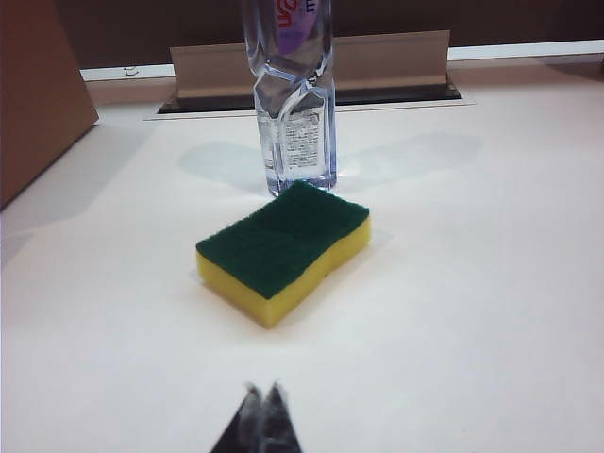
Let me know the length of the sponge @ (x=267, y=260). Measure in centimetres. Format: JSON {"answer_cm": 10.6}
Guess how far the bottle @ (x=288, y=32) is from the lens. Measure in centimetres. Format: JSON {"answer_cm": 27.9}
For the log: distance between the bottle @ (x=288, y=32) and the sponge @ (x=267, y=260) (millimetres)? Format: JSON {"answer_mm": 148}
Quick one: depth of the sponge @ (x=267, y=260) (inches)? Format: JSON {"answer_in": 10.5}
